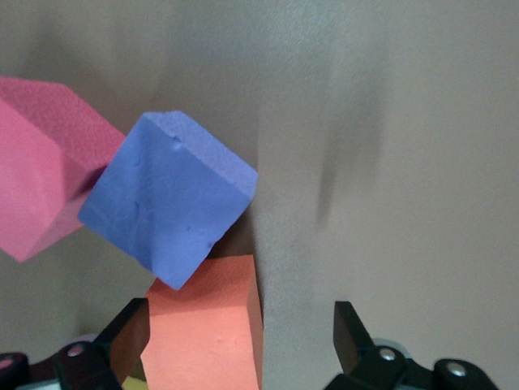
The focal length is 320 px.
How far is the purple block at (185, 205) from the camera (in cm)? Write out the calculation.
Actual size ≈ 5.7 cm
Edges: (115, 155), (224, 233)
Apparent size = √((224 − 115)² + (233 − 155)²) = 134 px
Distance from the camera = focal length × actual size / apparent size = 320 × 5.7 / 134 = 13.6 cm
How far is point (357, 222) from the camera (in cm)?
20.1
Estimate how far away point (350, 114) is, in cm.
18.4
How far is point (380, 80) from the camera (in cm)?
17.8
